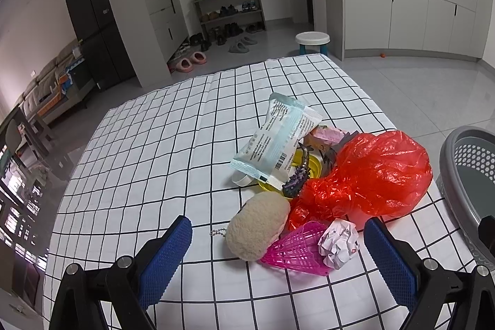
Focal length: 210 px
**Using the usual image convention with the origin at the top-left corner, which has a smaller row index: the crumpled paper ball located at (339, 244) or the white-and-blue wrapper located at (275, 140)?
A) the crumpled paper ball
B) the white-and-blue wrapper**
B) the white-and-blue wrapper

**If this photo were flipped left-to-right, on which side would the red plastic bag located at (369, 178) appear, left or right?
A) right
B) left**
B) left

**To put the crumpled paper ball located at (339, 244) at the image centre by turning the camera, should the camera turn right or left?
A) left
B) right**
B) right

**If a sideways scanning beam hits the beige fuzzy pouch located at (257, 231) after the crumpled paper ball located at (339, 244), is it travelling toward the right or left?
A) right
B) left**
B) left

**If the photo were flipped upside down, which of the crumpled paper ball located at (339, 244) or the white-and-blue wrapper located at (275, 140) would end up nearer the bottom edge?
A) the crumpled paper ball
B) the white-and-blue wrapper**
B) the white-and-blue wrapper

